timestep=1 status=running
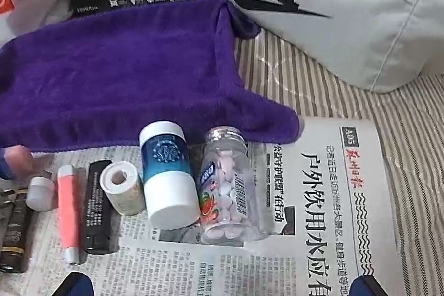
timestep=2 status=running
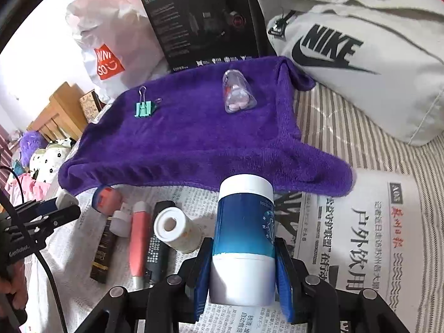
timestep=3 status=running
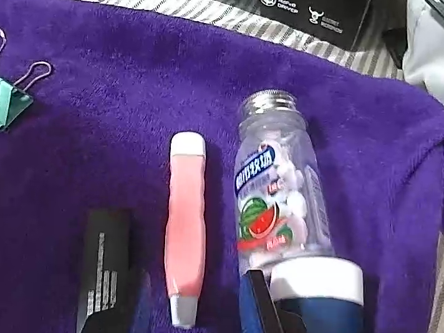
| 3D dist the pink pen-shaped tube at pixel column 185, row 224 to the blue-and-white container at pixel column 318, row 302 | 6.3 centimetres |
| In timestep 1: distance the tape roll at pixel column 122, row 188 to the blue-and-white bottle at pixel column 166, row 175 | 3.3 centimetres |
